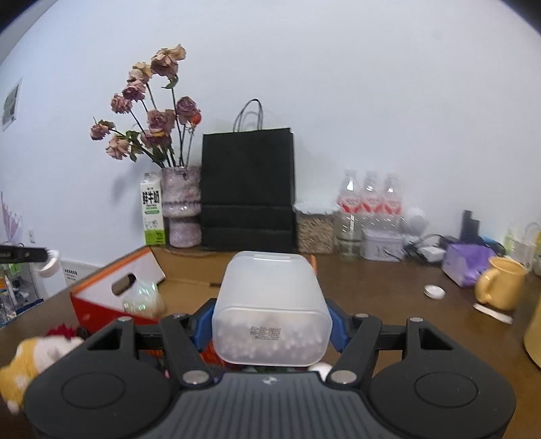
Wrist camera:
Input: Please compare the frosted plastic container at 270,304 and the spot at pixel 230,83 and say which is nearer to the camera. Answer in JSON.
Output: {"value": "frosted plastic container at 270,304"}
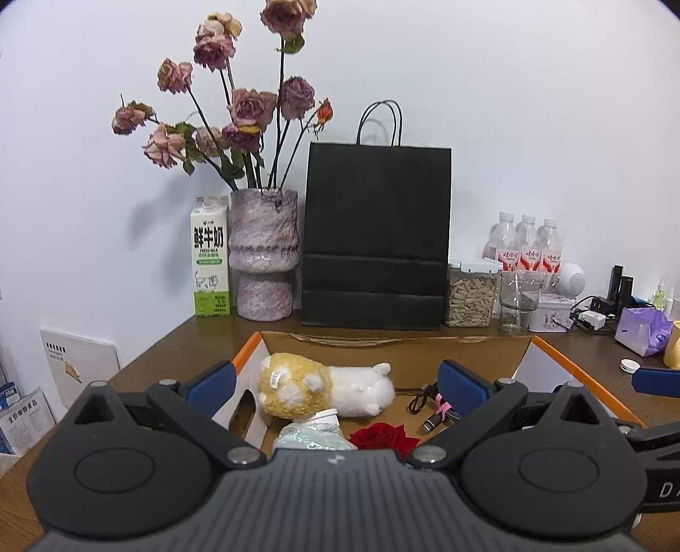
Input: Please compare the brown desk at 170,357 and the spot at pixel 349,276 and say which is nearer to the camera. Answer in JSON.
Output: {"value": "brown desk at 170,357"}
